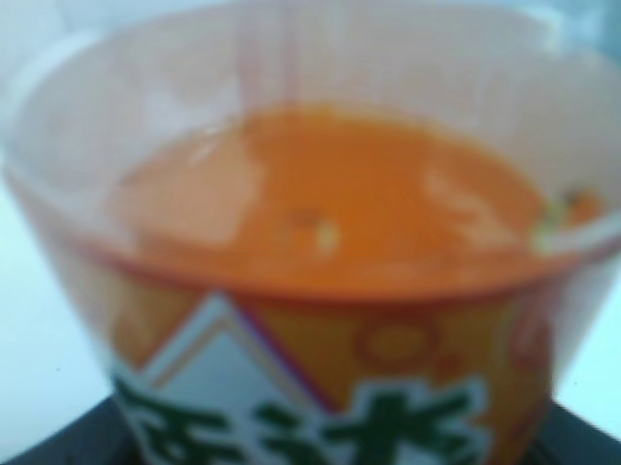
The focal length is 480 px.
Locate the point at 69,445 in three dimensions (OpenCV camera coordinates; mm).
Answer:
(-35, 34, 71)

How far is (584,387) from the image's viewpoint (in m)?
0.179

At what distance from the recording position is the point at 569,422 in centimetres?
7.6

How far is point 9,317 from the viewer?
0.718ft

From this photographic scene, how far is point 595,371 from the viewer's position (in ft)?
0.602

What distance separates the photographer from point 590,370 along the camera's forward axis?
184mm

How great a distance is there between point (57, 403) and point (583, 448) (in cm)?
18.2

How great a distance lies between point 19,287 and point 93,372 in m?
0.071

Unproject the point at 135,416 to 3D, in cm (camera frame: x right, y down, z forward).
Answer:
(-2.9, 3.3, 7.9)

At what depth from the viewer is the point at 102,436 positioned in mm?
73

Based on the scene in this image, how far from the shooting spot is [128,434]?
0.074 m

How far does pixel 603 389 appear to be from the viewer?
177 mm

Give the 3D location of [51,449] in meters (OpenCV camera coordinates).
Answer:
(-0.037, 0.034, 0.069)

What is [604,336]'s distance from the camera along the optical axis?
195mm
